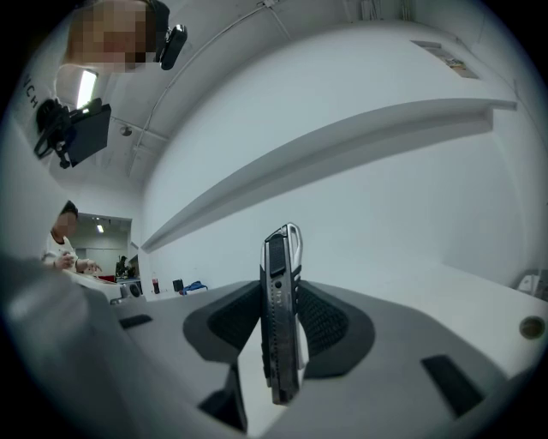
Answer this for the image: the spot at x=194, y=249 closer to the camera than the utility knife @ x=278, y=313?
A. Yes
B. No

B

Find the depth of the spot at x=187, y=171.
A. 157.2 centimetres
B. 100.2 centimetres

B

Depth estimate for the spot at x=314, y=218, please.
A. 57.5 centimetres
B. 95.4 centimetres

A

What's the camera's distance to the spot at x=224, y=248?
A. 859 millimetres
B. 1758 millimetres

A

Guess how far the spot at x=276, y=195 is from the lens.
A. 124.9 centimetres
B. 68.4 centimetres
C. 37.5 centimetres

B

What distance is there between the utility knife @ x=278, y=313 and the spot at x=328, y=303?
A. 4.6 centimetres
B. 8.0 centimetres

A

